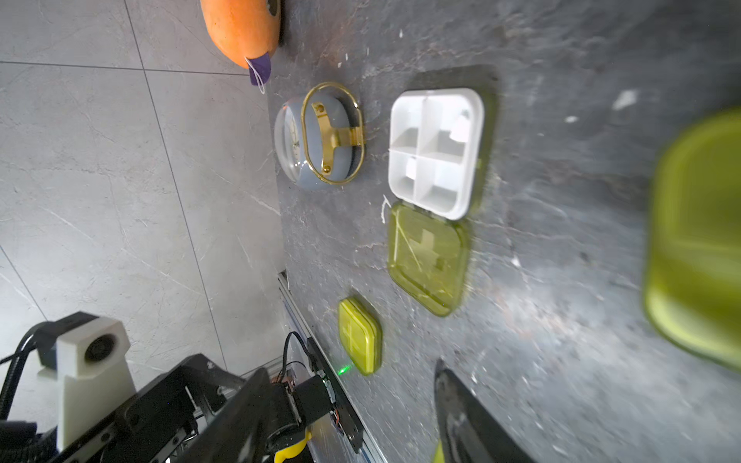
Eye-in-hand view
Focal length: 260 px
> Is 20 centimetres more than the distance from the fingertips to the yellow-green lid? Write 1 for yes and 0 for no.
1
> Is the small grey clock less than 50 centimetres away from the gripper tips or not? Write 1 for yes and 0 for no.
1
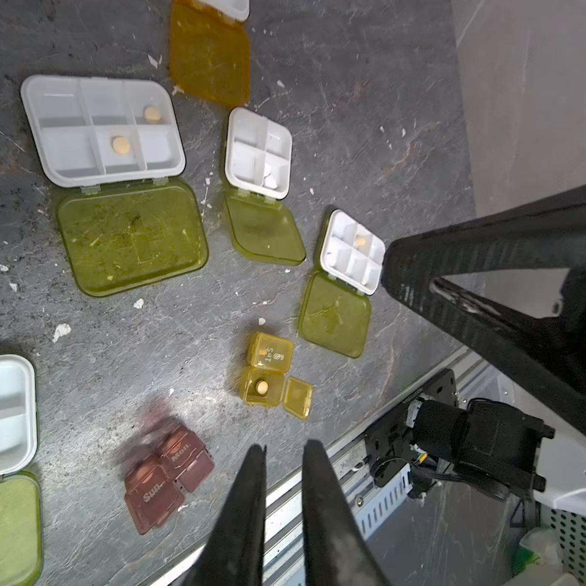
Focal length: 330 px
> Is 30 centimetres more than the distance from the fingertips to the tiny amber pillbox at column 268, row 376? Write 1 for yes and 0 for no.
1
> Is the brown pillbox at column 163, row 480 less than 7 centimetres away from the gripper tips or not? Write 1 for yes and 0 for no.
0
